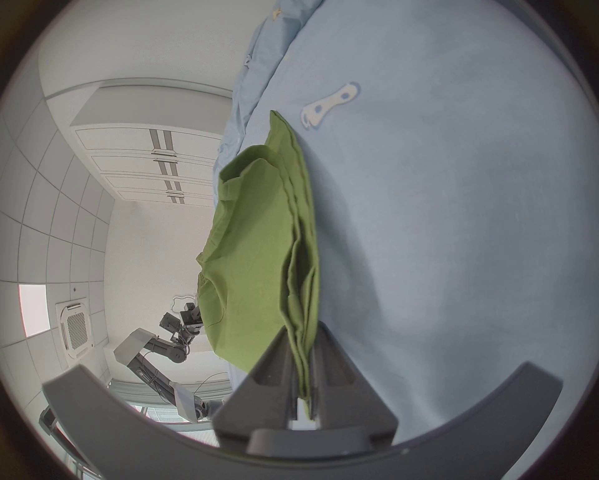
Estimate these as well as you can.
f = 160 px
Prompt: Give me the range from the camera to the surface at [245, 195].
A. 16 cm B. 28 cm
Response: A.

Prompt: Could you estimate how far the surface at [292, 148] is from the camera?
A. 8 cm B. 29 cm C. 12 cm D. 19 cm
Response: C.

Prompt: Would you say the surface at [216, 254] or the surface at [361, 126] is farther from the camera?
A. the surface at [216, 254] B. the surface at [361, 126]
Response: A.

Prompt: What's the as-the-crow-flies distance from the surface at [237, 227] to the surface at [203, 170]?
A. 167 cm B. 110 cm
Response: A.

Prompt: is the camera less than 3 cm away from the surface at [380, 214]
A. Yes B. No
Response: B.

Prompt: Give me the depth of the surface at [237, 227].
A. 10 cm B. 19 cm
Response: B.

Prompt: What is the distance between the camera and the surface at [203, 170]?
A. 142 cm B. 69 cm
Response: A.

